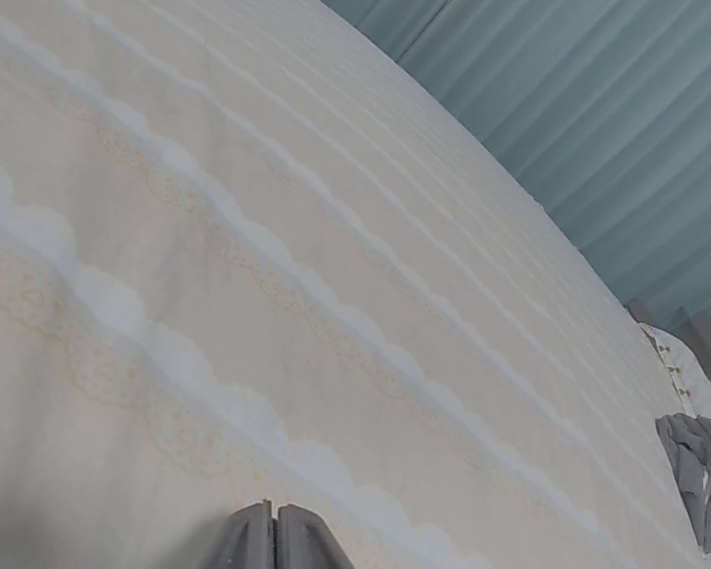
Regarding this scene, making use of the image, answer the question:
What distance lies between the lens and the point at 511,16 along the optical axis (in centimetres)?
122.5

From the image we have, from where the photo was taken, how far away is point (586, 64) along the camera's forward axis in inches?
50.03

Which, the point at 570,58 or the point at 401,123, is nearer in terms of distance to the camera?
the point at 401,123

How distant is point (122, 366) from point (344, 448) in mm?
80

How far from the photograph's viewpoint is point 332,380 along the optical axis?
0.16m

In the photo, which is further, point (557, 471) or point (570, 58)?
point (570, 58)

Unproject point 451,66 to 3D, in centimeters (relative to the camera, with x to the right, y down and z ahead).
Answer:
(33.4, -71.4, 132.9)

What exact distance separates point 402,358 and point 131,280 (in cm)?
12.9

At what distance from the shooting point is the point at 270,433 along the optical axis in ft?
0.41

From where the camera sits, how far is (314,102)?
358mm

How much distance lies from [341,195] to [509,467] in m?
0.18

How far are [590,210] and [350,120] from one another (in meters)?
1.46

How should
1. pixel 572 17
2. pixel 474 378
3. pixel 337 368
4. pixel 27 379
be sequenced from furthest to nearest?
pixel 572 17 > pixel 474 378 > pixel 337 368 > pixel 27 379

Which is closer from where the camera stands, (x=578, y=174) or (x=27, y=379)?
(x=27, y=379)

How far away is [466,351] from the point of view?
0.26 meters

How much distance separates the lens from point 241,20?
1.302 ft

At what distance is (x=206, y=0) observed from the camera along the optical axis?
37.6cm

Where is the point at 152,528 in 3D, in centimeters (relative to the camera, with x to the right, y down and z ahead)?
(-4.6, 5.8, 8.3)

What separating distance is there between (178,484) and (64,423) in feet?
0.11

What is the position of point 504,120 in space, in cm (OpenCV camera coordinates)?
(52.0, -55.4, 139.9)

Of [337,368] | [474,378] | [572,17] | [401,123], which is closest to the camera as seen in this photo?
[337,368]

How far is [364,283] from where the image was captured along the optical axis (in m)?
0.22

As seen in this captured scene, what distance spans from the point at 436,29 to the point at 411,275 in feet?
4.33
